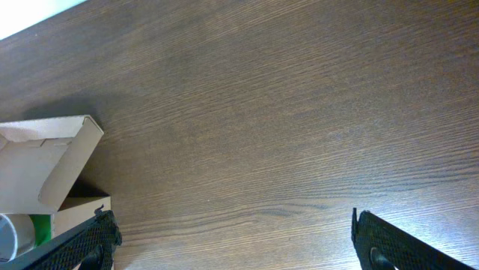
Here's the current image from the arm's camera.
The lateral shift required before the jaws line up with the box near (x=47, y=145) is 312mm to the left.
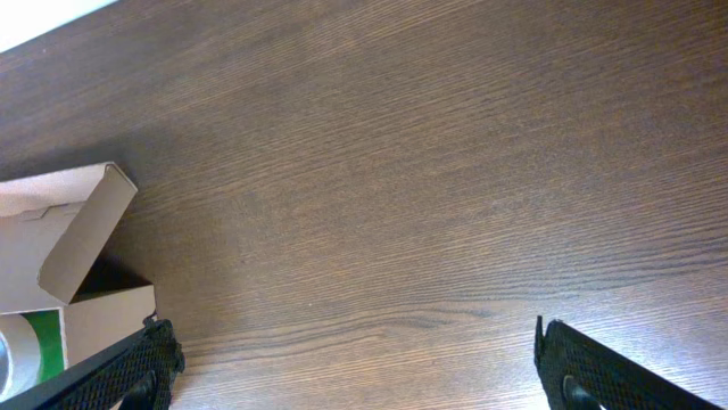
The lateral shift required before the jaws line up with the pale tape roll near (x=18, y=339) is 323mm to the left.
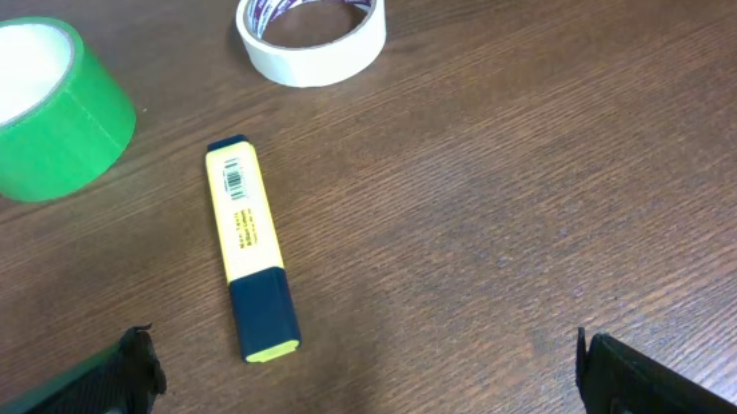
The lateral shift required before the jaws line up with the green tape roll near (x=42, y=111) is 154mm to the left.
